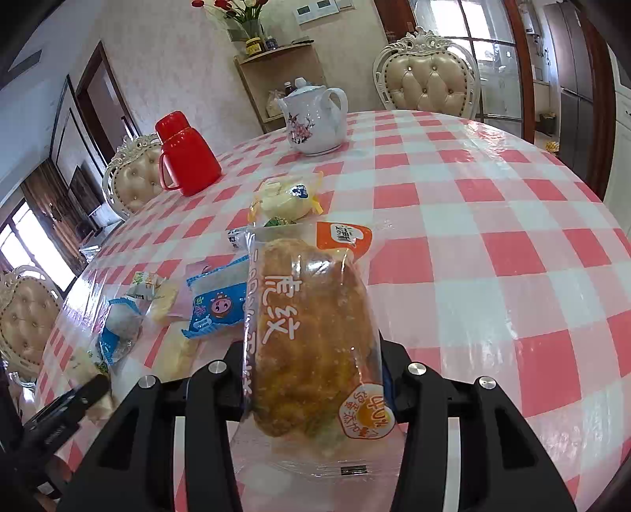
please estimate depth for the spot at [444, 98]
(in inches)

31.1 in

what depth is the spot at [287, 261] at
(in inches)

4.0 in

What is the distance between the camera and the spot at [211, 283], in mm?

209 mm

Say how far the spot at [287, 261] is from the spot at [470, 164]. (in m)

0.341 m

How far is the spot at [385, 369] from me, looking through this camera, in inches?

3.2 in

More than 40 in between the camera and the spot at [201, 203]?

No

